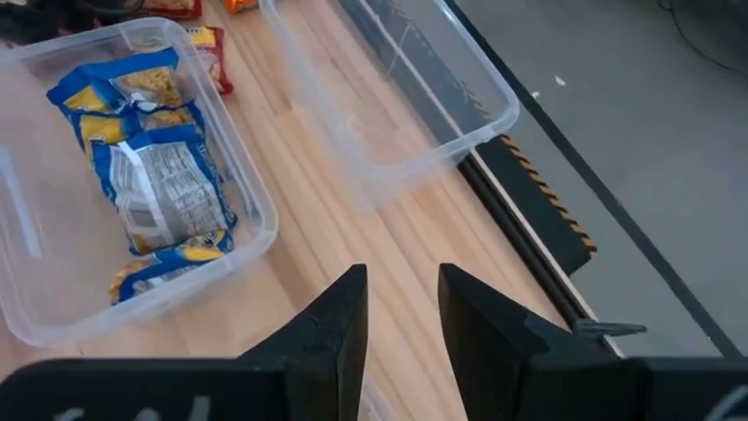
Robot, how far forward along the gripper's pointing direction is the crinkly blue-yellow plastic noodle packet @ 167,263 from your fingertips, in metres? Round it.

0.19 metres ahead.

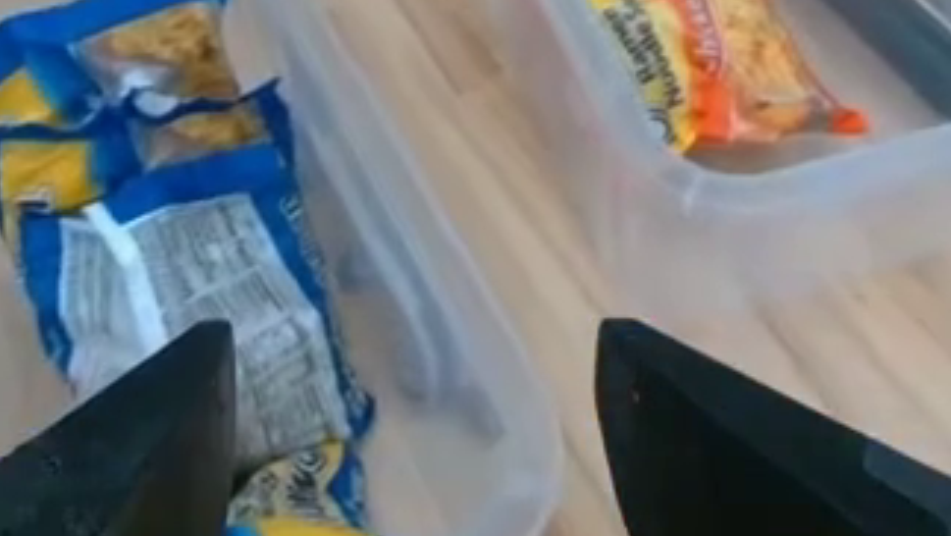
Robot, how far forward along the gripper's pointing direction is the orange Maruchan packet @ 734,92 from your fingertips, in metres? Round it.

0.29 metres ahead.

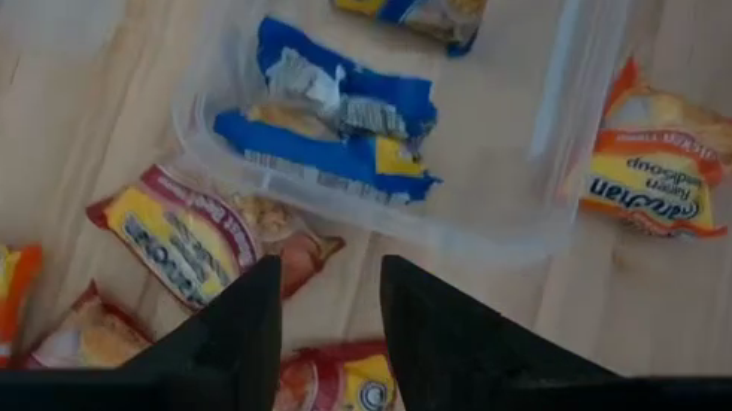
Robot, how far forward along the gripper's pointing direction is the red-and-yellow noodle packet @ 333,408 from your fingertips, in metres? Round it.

0.15 metres ahead.

